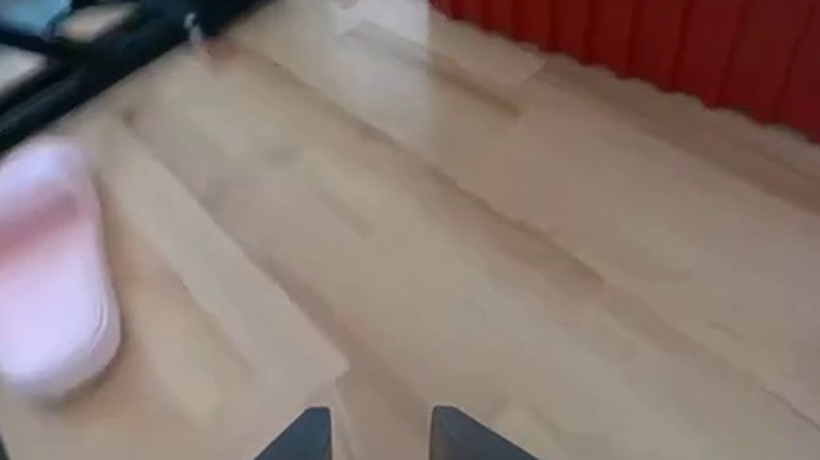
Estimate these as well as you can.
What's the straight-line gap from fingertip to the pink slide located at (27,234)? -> 40.9cm
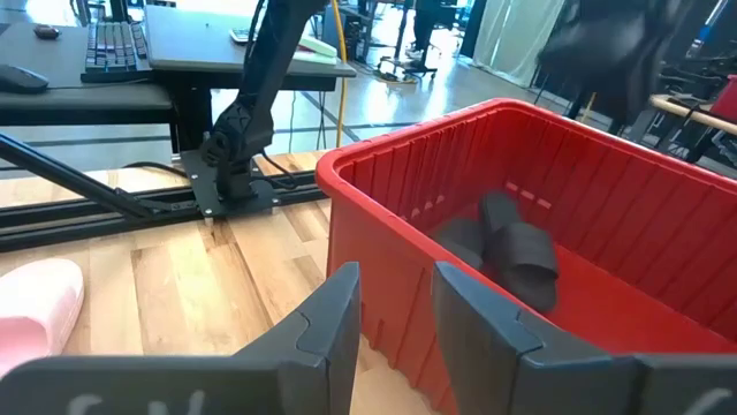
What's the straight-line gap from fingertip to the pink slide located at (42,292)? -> 43.3cm
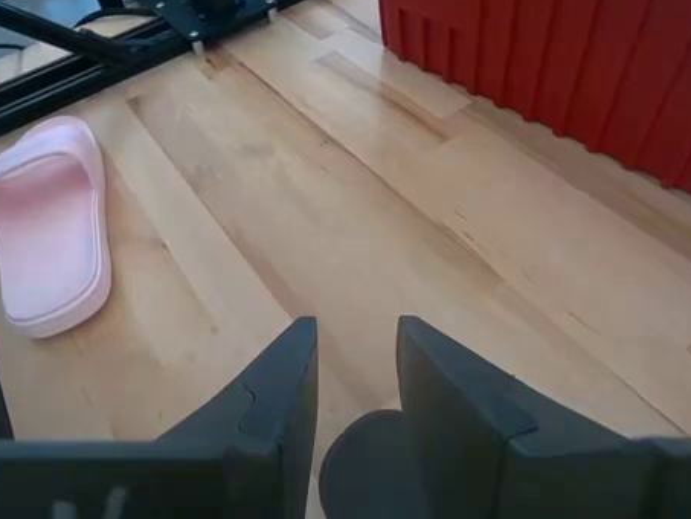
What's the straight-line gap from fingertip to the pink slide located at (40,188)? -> 40.4cm
